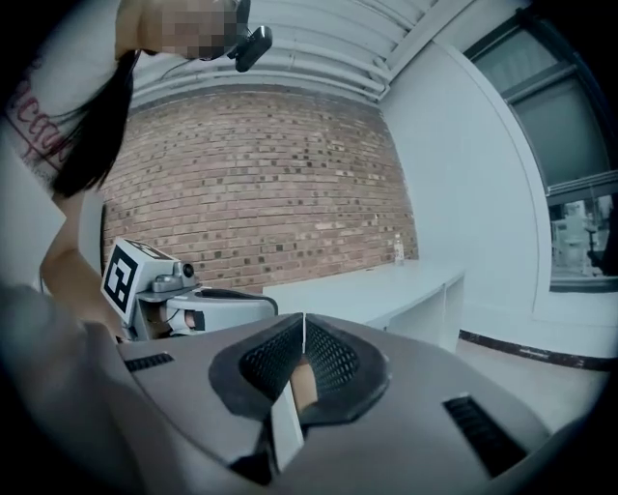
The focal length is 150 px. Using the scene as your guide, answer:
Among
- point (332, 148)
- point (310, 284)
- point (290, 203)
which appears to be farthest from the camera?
point (332, 148)

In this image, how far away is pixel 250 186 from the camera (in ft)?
2.912

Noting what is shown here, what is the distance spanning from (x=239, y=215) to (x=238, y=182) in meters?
0.227

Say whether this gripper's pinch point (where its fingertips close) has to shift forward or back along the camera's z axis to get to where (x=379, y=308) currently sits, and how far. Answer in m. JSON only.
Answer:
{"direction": "forward", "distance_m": 0.305}

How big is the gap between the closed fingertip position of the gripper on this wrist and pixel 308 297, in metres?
0.552

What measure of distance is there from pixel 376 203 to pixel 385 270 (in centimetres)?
57.4

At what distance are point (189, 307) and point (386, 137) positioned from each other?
77.94 inches

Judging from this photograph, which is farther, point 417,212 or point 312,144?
point 417,212

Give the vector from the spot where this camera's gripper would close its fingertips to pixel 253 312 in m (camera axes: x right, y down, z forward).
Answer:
(-0.042, 0.011, 0.018)

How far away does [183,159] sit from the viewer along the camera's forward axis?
76.2cm

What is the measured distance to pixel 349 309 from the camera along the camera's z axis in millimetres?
448

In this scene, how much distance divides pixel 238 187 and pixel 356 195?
0.883m

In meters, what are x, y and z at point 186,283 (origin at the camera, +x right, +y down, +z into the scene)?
(-0.146, 0.049, 0.145)

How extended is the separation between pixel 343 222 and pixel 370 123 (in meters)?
1.247

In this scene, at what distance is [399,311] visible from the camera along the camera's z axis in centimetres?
38.8

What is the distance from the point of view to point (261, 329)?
85mm

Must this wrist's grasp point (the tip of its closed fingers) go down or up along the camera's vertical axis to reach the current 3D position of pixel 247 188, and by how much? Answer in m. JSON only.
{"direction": "up", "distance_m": 0.418}

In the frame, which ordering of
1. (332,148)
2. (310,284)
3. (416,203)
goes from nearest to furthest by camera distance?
1. (310,284)
2. (332,148)
3. (416,203)

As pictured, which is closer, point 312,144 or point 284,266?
point 284,266

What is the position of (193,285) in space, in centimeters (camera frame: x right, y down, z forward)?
(-14.4, 5.4, 15.5)

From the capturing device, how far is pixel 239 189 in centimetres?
86.8

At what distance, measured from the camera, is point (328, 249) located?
100.3 centimetres

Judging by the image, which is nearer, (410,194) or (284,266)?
(284,266)

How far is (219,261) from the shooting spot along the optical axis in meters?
0.811

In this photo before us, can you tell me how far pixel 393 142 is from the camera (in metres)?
1.308

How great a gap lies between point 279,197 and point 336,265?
609 millimetres

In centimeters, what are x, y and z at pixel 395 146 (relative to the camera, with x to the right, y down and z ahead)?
(100.1, -109.5, 130.7)
